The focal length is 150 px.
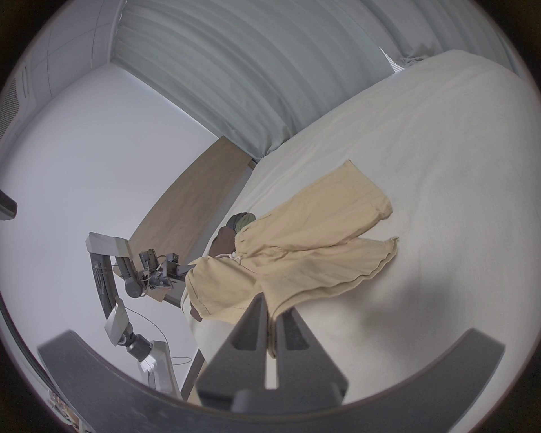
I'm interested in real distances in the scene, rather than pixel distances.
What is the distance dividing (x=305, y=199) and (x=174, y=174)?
111.5cm

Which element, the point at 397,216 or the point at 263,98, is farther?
the point at 263,98

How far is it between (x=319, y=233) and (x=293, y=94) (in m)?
1.132

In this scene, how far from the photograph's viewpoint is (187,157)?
1.131m

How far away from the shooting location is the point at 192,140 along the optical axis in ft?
3.911

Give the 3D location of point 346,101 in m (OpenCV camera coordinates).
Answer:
(0.516, -0.775, 0.753)

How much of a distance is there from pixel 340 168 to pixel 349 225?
219 mm

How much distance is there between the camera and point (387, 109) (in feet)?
1.187

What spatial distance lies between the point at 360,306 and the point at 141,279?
61.6cm

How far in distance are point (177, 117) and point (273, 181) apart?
1298 mm

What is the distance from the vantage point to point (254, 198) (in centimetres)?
82.0

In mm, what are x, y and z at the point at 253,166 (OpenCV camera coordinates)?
(-177, -540, 1498)

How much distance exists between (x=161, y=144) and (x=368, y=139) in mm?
1451

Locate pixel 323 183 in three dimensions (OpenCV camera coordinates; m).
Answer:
(0.154, -0.096, 0.398)

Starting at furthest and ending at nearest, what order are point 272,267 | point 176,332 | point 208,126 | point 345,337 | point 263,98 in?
point 208,126, point 263,98, point 176,332, point 272,267, point 345,337

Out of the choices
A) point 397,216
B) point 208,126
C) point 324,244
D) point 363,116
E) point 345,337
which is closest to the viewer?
point 345,337

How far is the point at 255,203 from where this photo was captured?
0.756m

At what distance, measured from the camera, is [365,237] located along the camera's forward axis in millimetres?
223

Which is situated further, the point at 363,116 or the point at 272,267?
the point at 363,116

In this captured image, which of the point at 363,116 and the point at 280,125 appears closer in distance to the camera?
the point at 363,116

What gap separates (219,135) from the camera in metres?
1.344

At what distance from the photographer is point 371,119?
40.8 cm

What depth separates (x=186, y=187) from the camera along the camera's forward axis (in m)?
1.039
